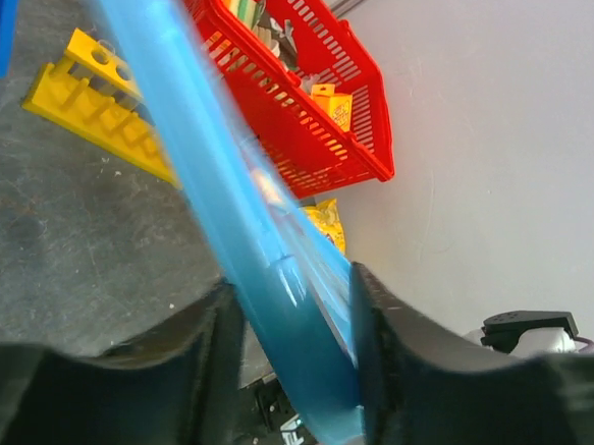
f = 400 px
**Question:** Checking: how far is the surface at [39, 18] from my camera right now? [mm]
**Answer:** 549 millimeters

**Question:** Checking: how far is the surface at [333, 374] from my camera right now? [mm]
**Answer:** 125 millimeters

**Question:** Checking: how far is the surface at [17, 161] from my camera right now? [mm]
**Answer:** 470 millimeters

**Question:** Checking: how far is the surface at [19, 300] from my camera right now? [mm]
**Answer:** 427 millimeters

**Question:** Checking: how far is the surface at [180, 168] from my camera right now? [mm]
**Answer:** 131 millimeters

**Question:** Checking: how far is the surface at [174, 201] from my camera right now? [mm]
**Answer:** 633 millimeters

